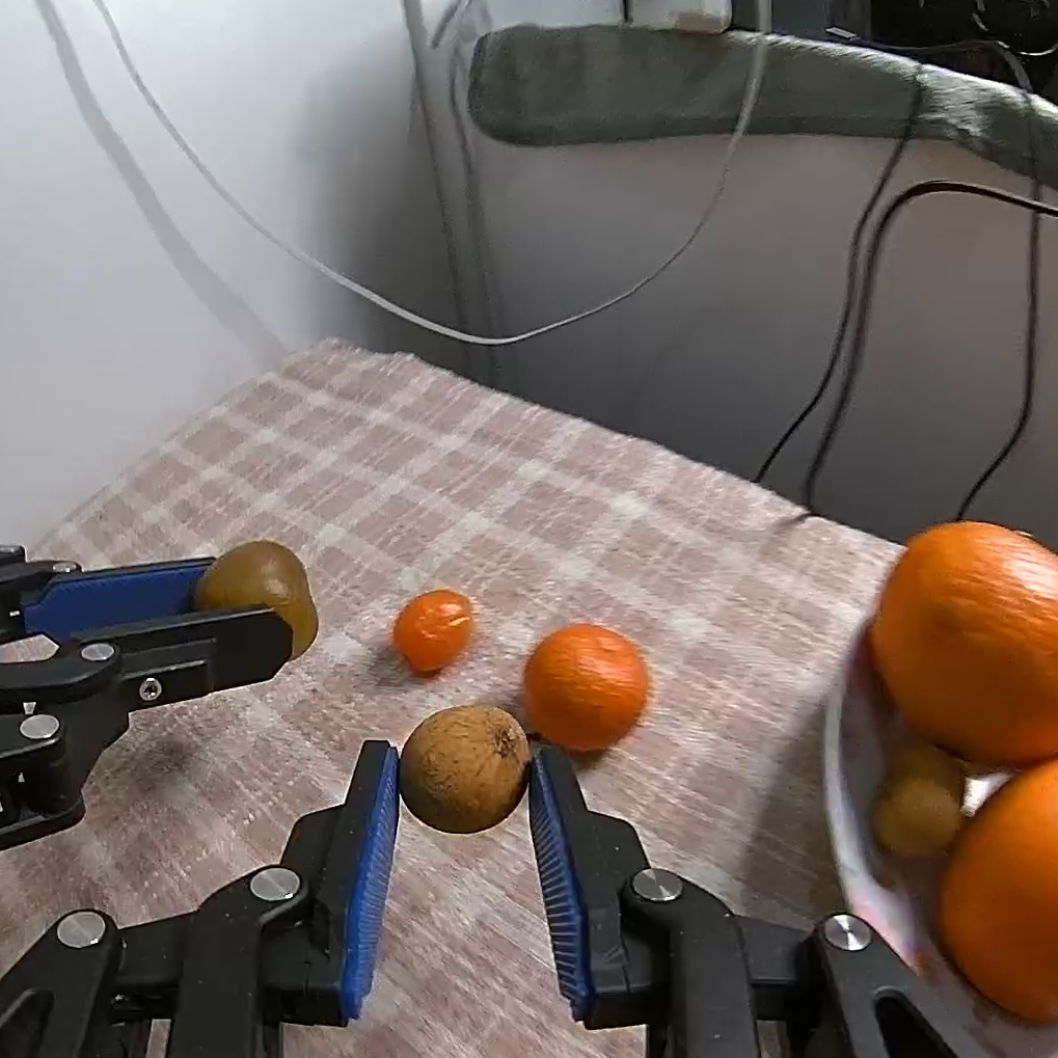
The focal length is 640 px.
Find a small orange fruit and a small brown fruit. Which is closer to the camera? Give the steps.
Small orange fruit: pixel (587, 674), depth ≈ 16.9 cm
Small brown fruit: pixel (465, 759), depth ≈ 11.2 cm
Comparison: 11.2 < 16.9
Answer: small brown fruit
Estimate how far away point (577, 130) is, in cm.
30.8
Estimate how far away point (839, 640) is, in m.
0.195
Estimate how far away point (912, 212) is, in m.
0.217
